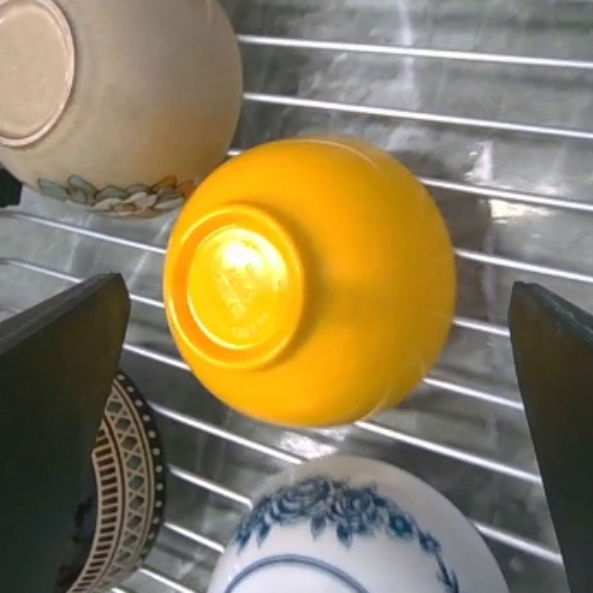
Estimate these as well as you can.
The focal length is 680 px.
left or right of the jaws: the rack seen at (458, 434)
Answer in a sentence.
From the hand's current position, the rack seen at (458, 434) is to the right.
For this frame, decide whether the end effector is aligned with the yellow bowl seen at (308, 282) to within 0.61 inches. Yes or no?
No
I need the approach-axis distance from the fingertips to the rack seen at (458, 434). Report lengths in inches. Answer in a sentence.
Ignoring sideways offset, the rack seen at (458, 434) is ahead of the fingertips along the gripper's axis by 1.1 inches.
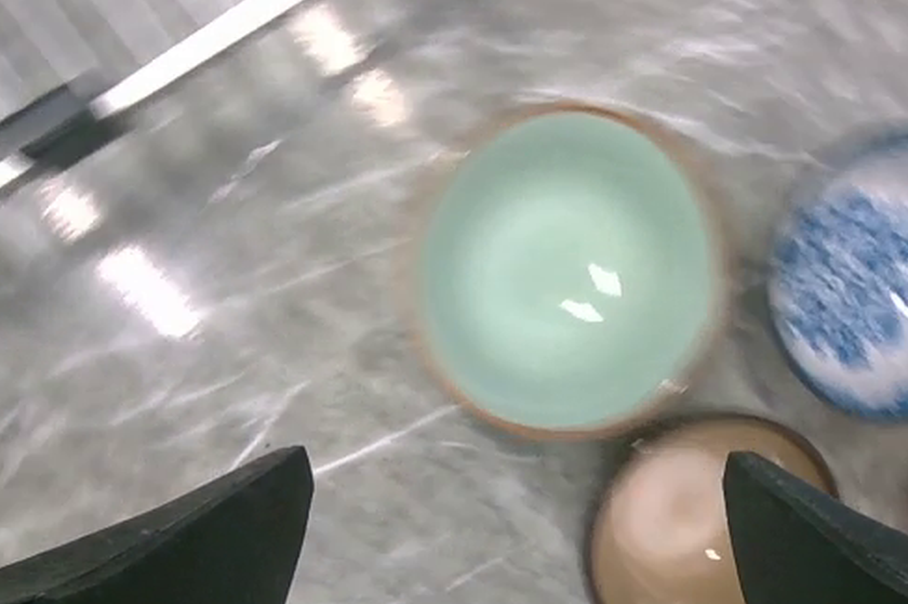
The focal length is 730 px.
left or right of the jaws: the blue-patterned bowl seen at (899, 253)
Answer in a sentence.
From the hand's current position, the blue-patterned bowl seen at (899, 253) is to the right.
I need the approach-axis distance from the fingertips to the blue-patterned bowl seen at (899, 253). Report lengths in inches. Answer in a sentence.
Ignoring sideways offset, the blue-patterned bowl seen at (899, 253) is ahead of the fingertips along the gripper's axis by 7.1 inches.
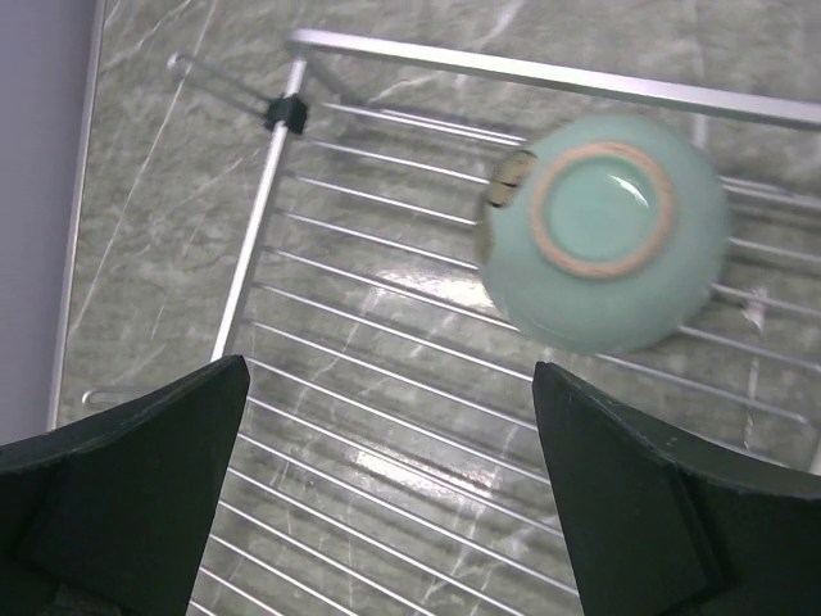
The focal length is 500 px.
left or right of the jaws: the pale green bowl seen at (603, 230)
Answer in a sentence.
From the hand's current position, the pale green bowl seen at (603, 230) is to the right.
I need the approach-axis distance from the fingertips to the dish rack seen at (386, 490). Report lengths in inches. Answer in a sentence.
Ignoring sideways offset, the dish rack seen at (386, 490) is ahead of the fingertips along the gripper's axis by 1.5 inches.
